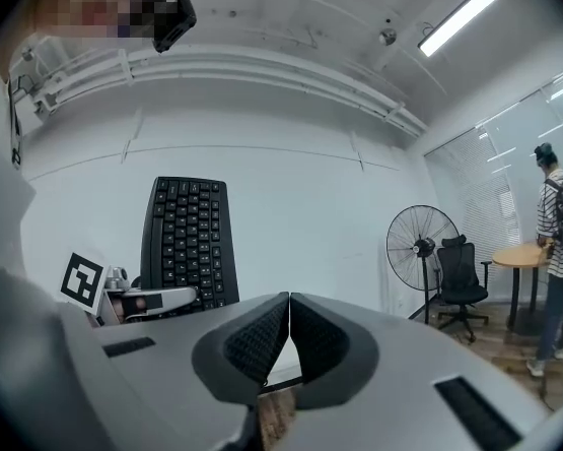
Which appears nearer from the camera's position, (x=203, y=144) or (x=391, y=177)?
(x=203, y=144)

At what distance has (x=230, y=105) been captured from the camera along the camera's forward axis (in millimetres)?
1331

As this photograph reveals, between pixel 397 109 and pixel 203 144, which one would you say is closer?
pixel 203 144

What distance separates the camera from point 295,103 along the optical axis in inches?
62.66

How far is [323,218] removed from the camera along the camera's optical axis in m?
1.362

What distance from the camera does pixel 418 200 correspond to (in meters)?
1.968

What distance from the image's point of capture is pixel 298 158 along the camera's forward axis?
4.645 feet

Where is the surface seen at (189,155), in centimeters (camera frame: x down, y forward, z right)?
(-57.9, 112.0, -78.2)

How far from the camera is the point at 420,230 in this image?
1.080m

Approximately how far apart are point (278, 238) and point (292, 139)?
1.021 m

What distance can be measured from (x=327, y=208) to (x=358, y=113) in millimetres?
1924

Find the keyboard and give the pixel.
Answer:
[187, 237]

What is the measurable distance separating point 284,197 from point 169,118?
4.541 ft

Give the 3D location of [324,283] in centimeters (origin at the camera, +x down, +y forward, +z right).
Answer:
(50.6, 124.6, 36.4)

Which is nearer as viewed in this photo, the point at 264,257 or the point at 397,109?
the point at 264,257

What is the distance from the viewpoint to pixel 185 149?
43.97 inches

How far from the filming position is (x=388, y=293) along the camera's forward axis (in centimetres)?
143.2

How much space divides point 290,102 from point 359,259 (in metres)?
1.988
